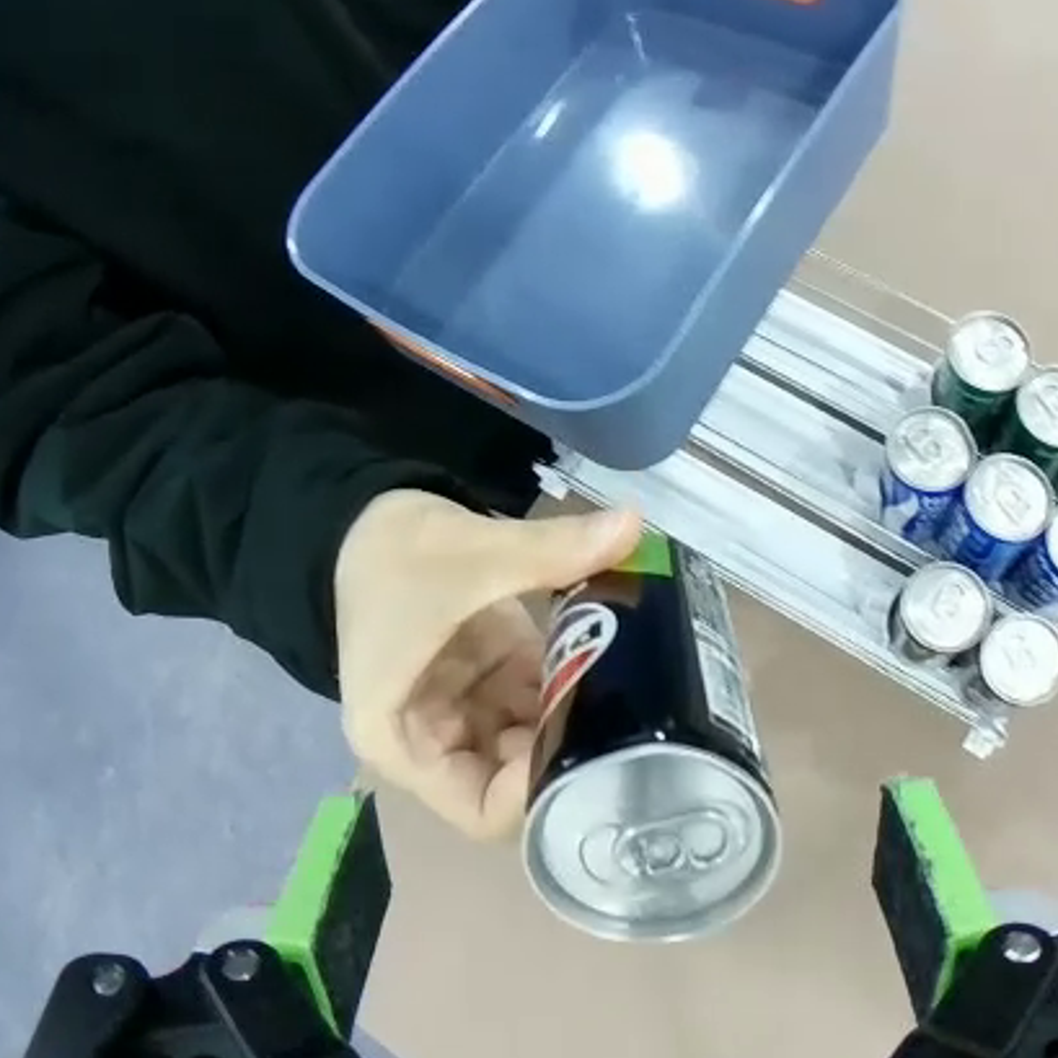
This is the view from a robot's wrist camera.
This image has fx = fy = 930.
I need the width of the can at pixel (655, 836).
47 millimeters.
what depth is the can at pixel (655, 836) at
177 millimeters.
